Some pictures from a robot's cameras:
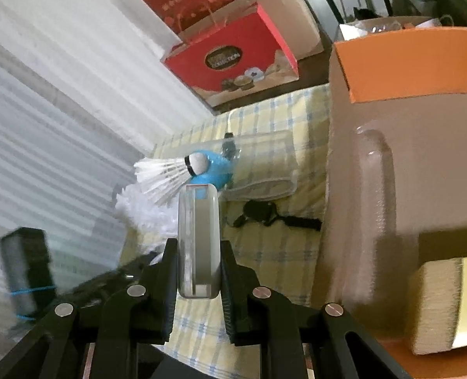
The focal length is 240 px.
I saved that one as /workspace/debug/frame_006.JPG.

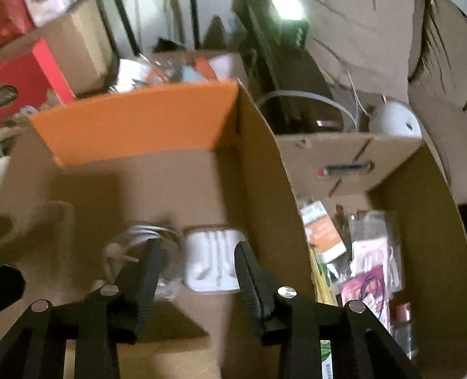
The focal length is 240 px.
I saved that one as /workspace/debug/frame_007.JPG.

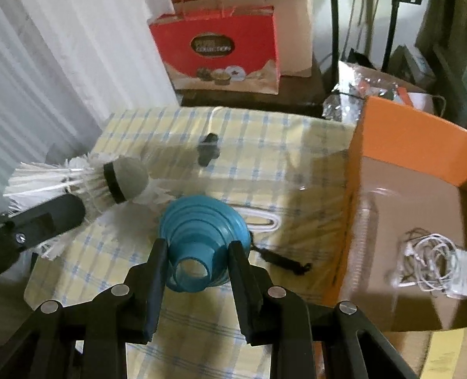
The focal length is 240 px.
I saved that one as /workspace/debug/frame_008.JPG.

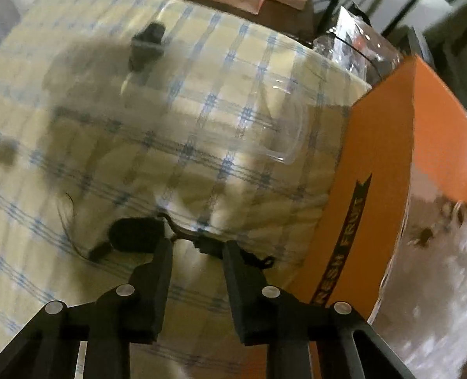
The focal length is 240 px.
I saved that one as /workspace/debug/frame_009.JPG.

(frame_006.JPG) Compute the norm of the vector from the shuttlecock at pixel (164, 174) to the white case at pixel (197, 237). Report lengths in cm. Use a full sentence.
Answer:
From the shuttlecock at pixel (164, 174) to the white case at pixel (197, 237) it is 18.0 centimeters.
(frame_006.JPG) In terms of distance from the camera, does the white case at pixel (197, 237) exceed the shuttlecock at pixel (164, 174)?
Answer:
no
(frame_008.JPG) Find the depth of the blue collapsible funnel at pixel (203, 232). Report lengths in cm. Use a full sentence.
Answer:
The estimated depth of the blue collapsible funnel at pixel (203, 232) from the camera is 11.9 centimeters.
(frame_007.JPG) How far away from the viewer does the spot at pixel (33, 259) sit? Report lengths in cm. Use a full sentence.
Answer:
In camera coordinates, the spot at pixel (33, 259) has a depth of 17.7 centimeters.
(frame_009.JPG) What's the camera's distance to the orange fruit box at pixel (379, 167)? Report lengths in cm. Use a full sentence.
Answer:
As far as I can tell, the orange fruit box at pixel (379, 167) is 12.4 centimeters from the camera.
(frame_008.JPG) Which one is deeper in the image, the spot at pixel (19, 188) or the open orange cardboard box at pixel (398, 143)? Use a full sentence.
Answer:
Of the two, the open orange cardboard box at pixel (398, 143) and the spot at pixel (19, 188), the farther is the open orange cardboard box at pixel (398, 143).
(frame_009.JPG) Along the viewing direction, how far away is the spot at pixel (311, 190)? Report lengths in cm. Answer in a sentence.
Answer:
The camera's distance to the spot at pixel (311, 190) comes out to 17.7 centimeters.
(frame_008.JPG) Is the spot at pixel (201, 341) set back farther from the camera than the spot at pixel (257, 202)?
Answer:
no
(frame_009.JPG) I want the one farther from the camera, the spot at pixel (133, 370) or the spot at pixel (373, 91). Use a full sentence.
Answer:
Measured from the camera, the farther of the spot at pixel (133, 370) and the spot at pixel (373, 91) is the spot at pixel (373, 91).
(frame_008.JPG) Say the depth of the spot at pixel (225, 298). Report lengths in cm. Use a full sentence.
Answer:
The image puts the spot at pixel (225, 298) at a depth of 22.8 centimeters.
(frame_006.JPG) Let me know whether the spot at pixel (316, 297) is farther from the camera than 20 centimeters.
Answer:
no
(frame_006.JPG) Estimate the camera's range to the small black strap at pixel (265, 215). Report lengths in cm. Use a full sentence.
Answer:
The small black strap at pixel (265, 215) sits 27.8 centimeters from the camera.
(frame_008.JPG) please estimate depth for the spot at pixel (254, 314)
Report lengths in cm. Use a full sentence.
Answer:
The image puts the spot at pixel (254, 314) at a depth of 7.3 centimeters.
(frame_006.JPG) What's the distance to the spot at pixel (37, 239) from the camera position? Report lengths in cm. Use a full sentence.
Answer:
As far as I can tell, the spot at pixel (37, 239) is 18.4 centimeters from the camera.
